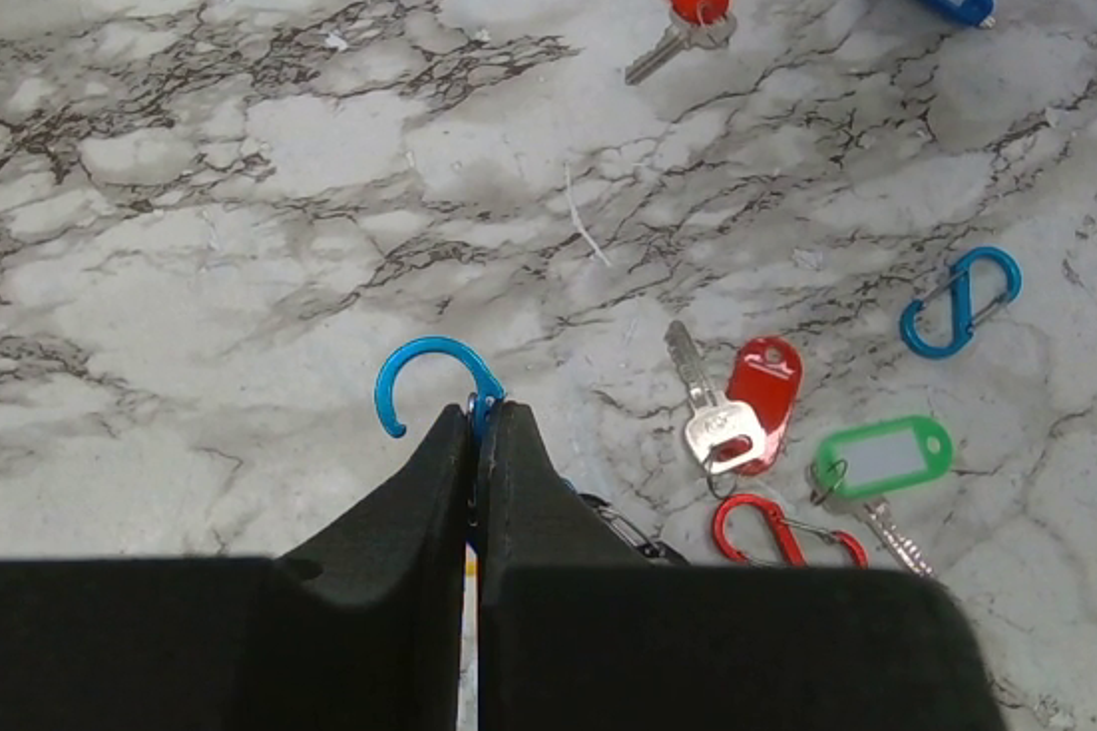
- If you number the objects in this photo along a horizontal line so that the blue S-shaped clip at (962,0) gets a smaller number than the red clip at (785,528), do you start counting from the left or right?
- right
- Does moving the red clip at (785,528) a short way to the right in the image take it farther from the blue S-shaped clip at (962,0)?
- no
